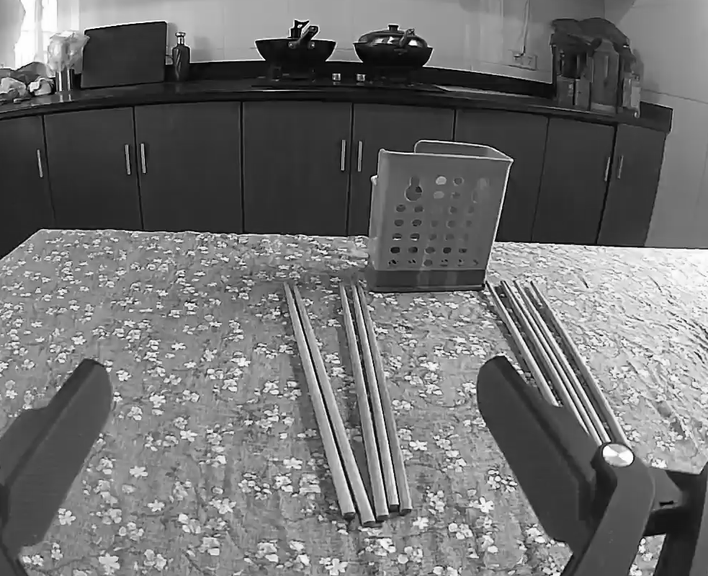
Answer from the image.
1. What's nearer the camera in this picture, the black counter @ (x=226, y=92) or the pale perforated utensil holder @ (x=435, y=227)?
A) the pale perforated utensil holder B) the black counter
A) the pale perforated utensil holder
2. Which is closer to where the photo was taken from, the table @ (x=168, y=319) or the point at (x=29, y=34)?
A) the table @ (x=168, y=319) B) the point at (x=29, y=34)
A) the table @ (x=168, y=319)
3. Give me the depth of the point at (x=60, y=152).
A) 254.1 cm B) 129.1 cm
B) 129.1 cm
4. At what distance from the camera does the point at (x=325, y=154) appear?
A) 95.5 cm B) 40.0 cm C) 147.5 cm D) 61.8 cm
C) 147.5 cm
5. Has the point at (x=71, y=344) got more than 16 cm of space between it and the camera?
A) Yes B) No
A) Yes
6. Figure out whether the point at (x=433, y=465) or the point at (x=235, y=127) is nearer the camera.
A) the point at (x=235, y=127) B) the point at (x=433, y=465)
B) the point at (x=433, y=465)
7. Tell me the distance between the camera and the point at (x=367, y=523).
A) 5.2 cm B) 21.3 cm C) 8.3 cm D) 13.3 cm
B) 21.3 cm
